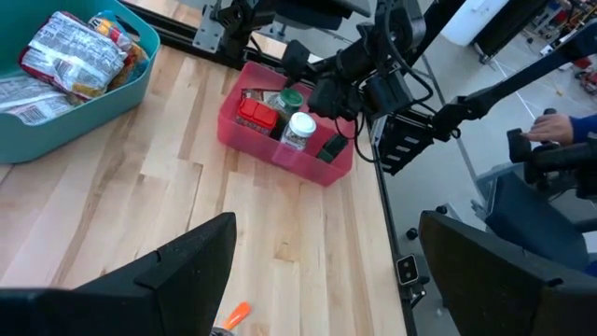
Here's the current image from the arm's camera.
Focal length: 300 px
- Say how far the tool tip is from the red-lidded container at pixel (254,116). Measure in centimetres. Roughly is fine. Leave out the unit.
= 42
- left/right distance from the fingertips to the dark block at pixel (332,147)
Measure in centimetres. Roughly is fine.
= 4 to the right
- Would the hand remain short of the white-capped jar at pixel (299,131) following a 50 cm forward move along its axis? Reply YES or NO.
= NO
